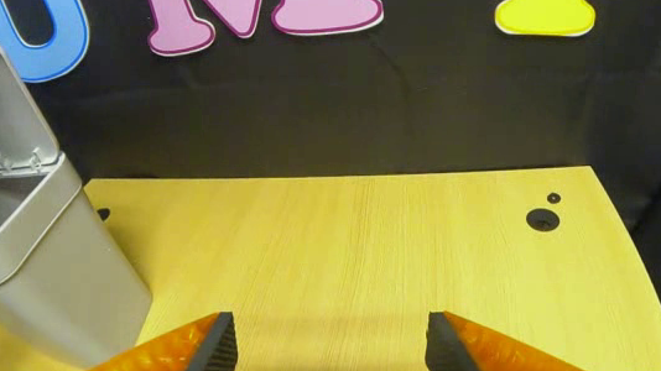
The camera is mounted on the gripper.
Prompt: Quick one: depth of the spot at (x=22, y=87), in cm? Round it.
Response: That's 33cm.

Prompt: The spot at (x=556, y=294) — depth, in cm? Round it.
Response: It's about 47cm away.

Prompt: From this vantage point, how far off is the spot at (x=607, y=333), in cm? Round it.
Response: Maybe 39cm.

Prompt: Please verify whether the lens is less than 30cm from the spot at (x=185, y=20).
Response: no

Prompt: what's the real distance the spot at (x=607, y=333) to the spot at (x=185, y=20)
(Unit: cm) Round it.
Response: My estimate is 78cm.

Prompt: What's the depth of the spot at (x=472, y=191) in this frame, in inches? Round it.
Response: 26in.

